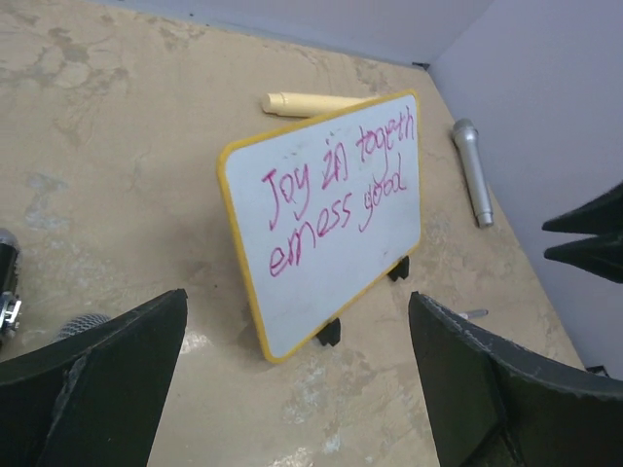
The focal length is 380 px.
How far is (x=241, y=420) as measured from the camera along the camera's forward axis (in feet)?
1.128

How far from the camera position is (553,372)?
74 mm

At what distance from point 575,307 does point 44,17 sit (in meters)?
0.927

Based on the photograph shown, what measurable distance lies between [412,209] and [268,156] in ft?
0.853

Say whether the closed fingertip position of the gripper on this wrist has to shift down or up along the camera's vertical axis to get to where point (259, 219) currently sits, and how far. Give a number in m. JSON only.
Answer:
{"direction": "up", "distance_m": 0.039}

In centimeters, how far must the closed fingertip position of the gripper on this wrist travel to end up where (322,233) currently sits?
23.0

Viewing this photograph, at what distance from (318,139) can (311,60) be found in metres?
0.354

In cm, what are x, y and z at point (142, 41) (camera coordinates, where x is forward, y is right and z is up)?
(46.4, -21.6, 24.1)

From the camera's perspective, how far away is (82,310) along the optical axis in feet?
1.028

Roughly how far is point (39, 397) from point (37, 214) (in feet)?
1.068

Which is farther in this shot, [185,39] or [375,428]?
[185,39]

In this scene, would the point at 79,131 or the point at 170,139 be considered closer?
the point at 79,131

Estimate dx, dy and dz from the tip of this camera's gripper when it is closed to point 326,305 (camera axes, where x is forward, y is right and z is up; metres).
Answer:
(0.254, 0.018, -0.049)

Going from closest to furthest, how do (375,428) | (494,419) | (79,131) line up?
(494,419) < (79,131) < (375,428)

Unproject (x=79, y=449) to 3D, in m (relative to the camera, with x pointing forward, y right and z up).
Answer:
(0.080, -0.051, -0.046)

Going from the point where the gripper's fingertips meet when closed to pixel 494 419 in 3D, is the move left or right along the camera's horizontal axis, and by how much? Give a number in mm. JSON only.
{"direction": "right", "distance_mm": 43}

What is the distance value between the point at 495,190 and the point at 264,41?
56.1cm

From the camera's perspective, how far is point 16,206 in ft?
1.047

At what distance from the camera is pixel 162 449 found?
0.303 meters

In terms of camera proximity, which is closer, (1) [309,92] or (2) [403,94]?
(2) [403,94]

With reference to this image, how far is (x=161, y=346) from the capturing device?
121 millimetres

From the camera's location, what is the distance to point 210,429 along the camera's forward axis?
12.88 inches

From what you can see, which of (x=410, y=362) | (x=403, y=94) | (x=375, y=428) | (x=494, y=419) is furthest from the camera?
(x=410, y=362)

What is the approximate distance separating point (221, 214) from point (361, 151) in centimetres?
16.8

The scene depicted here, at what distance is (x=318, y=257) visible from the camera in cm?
37.7

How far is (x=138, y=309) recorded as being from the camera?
118 millimetres

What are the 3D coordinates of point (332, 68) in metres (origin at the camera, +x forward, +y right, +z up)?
(0.657, 0.026, 0.292)
